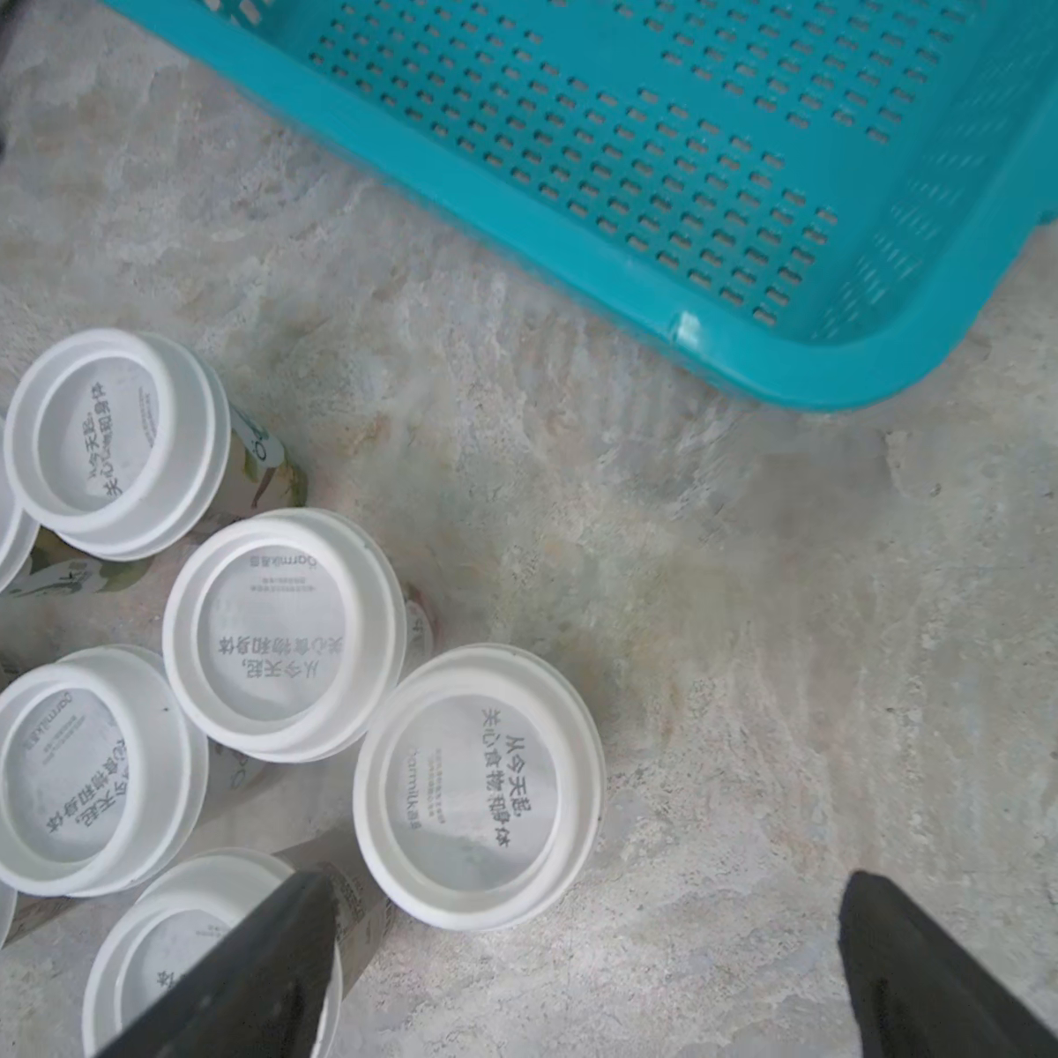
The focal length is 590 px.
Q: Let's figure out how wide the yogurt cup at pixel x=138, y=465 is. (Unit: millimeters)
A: The yogurt cup at pixel x=138, y=465: about 75 millimeters.
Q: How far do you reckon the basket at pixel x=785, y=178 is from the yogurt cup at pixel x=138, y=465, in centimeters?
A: Straight line: 26.2 centimeters.
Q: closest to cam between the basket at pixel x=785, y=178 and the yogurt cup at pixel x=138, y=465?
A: It looks like the yogurt cup is nearer.
